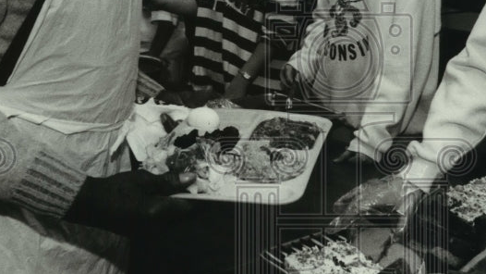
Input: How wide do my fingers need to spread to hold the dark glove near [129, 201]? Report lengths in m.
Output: 0.10 m
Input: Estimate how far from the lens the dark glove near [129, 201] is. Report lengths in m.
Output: 1.73 m
